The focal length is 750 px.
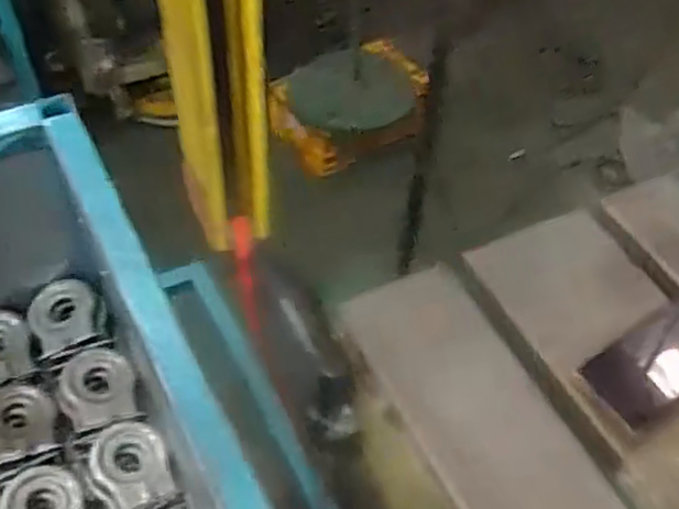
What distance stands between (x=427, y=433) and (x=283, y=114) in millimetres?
1584

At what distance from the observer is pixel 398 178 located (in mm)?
2272

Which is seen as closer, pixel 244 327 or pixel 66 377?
pixel 66 377

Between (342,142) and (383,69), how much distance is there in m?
0.268

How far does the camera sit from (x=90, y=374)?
1.009 metres

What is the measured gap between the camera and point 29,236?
1.047 m

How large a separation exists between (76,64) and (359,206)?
0.902 m

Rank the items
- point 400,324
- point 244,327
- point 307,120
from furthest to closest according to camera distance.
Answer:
point 307,120, point 244,327, point 400,324

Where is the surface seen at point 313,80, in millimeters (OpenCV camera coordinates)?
(-72, -479, 2063)

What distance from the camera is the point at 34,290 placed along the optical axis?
1090 millimetres

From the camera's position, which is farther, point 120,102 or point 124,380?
point 120,102

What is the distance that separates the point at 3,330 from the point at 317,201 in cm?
139.7

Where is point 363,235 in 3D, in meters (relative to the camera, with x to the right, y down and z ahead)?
(0.078, -0.060, 2.389)

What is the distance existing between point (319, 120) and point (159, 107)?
48.2 cm

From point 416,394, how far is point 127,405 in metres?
0.493

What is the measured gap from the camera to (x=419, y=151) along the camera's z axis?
221.5cm

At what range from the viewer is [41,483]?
2.971 ft

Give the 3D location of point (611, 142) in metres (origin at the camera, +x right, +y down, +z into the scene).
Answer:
(0.813, -0.336, 2.227)

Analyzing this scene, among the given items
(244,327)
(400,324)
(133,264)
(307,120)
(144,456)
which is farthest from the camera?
(307,120)

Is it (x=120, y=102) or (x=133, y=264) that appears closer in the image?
(x=133, y=264)

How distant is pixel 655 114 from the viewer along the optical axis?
234.8cm

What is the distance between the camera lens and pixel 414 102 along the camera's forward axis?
209.9 centimetres

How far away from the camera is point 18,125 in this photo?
0.833 meters
